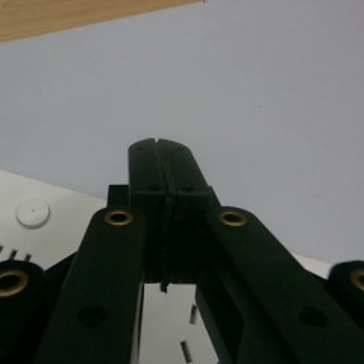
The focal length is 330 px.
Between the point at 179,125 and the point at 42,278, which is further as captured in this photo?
the point at 179,125

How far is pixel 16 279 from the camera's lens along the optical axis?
5.8 cm

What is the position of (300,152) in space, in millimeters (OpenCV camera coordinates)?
(83, -21, 247)

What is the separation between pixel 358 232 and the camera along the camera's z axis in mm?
218

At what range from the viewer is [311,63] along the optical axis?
0.312 meters

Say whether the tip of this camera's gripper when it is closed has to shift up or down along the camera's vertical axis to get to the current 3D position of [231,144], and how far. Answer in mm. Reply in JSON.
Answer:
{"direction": "up", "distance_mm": 28}

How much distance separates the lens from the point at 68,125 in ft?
0.709

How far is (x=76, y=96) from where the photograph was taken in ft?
0.762

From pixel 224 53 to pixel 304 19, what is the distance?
11.6 cm

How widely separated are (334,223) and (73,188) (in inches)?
6.36

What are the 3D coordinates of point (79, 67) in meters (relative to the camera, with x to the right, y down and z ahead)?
(-0.080, -0.090, 0.249)

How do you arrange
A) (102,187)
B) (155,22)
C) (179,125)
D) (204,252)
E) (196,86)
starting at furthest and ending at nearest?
(155,22)
(196,86)
(179,125)
(102,187)
(204,252)

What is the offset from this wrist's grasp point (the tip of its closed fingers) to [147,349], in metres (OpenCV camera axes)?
(-0.007, 0.063, 0.014)

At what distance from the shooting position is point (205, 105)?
9.98 inches

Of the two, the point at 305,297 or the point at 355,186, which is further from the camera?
the point at 355,186

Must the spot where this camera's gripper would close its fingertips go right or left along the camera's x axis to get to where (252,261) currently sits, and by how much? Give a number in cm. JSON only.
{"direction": "right", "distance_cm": 2.0}

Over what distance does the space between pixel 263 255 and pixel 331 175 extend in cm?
19.2

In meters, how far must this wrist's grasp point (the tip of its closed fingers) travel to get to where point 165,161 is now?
0.015

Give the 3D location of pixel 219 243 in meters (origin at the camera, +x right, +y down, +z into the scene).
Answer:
(0.008, 0.013, 0.072)

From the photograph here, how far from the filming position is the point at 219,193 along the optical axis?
0.212 metres

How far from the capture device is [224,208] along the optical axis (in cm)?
8.4

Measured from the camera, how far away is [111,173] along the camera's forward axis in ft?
0.665

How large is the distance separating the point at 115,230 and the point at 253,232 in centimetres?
3.0

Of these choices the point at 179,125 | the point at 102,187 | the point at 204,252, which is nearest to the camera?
the point at 204,252

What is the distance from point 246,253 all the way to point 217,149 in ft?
0.552

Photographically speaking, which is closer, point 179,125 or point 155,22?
point 179,125

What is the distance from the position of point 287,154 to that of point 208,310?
18.3 cm
